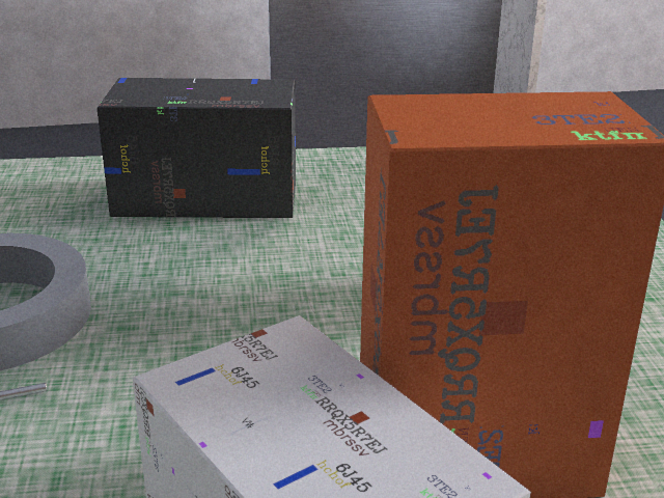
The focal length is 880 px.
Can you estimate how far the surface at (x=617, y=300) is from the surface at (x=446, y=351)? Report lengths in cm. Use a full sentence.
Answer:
As the crow flies, the surface at (x=446, y=351) to the surface at (x=617, y=300) is 6 centimetres.
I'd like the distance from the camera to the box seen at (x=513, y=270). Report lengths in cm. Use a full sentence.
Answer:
The box seen at (x=513, y=270) lies at roughly 30 centimetres from the camera.
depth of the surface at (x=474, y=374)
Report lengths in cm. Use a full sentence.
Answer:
The surface at (x=474, y=374) appears at a camera distance of 32 centimetres.
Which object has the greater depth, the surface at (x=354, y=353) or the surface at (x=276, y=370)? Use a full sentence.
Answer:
Measured from the camera, the farther of the surface at (x=354, y=353) and the surface at (x=276, y=370) is the surface at (x=354, y=353).
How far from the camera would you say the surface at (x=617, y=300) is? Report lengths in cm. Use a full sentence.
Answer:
The depth of the surface at (x=617, y=300) is 31 centimetres.
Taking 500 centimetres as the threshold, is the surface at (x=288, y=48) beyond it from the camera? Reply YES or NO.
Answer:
NO
